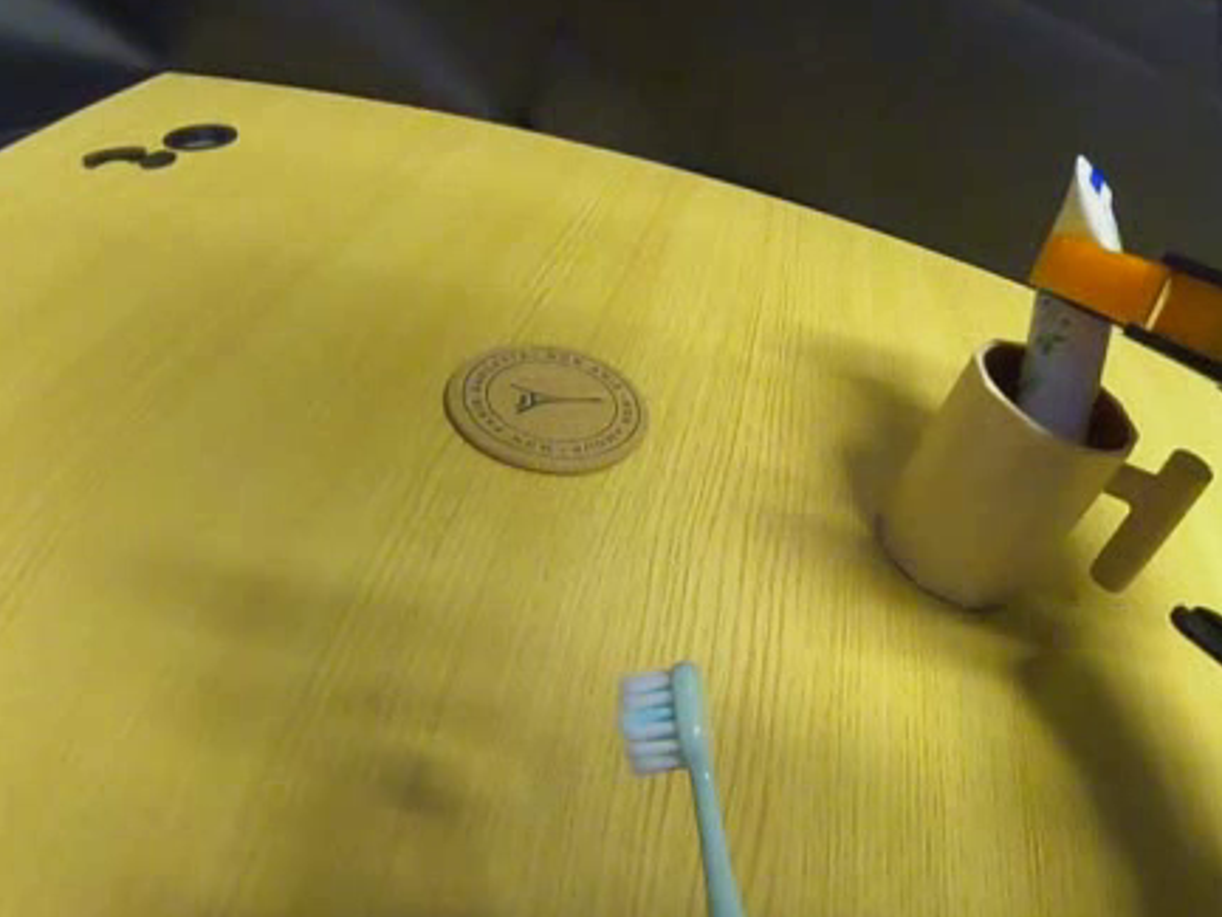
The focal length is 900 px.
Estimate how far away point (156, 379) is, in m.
0.347
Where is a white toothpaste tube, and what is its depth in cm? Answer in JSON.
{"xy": [1071, 325], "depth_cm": 33.4}
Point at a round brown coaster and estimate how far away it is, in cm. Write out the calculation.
Position in the image: (548, 407)
Edge pixels: (443, 405), (646, 416)
Span in the image = √((646 − 443)² + (416 − 405)²) = 203 px
Real span ≈ 9.7 cm
Depth = focal length × real span / span in the image = 900 × 9.7 / 203 = 43.0 cm
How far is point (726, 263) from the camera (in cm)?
55.5
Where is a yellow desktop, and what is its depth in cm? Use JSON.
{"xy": [60, 653], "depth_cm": 25.1}
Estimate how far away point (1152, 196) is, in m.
0.581
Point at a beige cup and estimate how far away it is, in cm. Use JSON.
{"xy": [991, 481], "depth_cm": 36.1}
